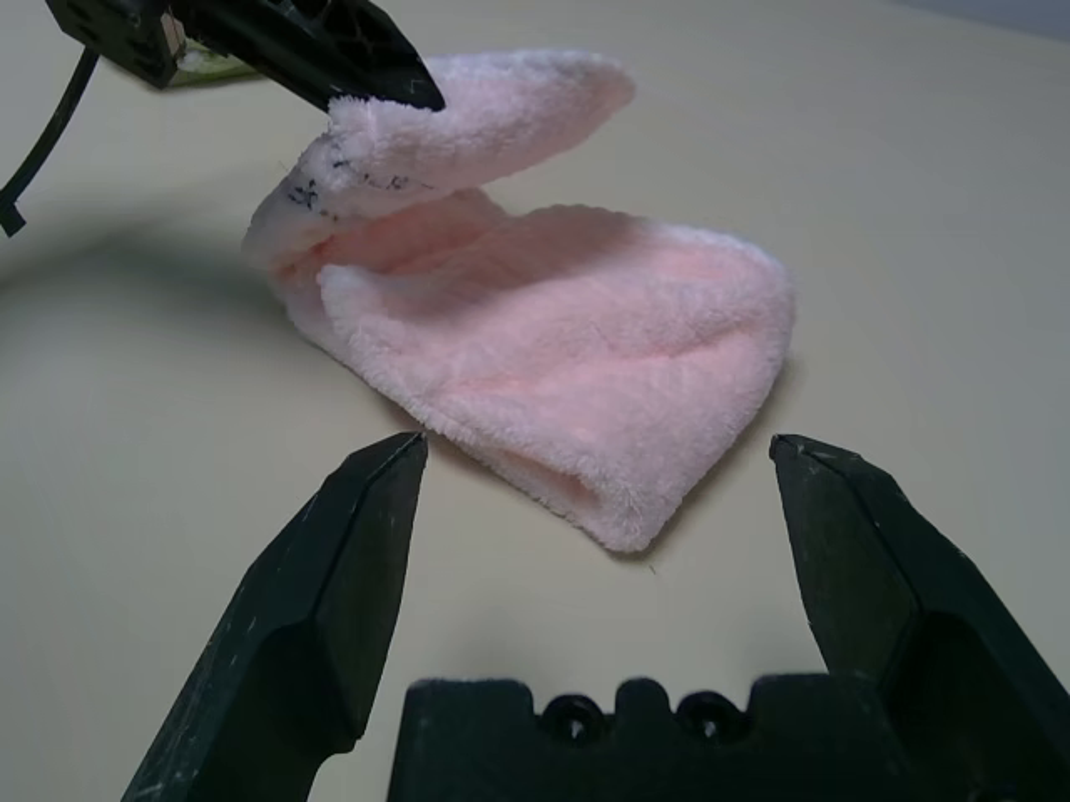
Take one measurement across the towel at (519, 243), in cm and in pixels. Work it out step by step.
Real size ≈ 16.9 cm
Opposite edges: (333, 103), (752, 417)
Apparent size = √((752 − 333)² + (417 − 103)²) = 524 px
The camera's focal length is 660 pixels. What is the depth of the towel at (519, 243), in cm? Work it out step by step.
Distance = focal length × real size ÷ apparent size = 660 × 16.9 ÷ 524 = 21.3 cm
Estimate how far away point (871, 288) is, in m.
0.32
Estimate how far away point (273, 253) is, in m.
0.24
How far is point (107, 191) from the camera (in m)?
0.31
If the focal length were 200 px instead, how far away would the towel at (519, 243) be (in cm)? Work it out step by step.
Distance = focal length × real size ÷ apparent size = 200 × 16.9 ÷ 524 = 6.5 cm
